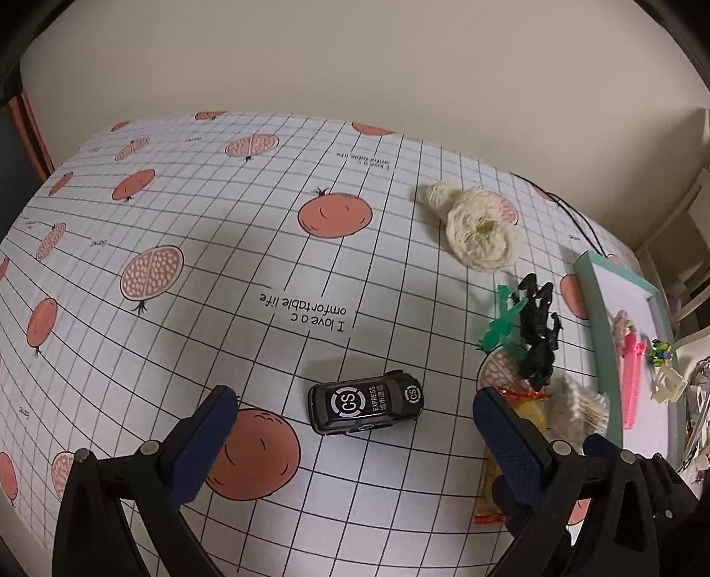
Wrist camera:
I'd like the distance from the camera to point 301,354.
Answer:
18.6 cm
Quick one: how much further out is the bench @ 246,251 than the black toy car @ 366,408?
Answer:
8.2 cm
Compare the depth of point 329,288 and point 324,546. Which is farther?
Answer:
point 329,288
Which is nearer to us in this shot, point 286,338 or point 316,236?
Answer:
point 286,338
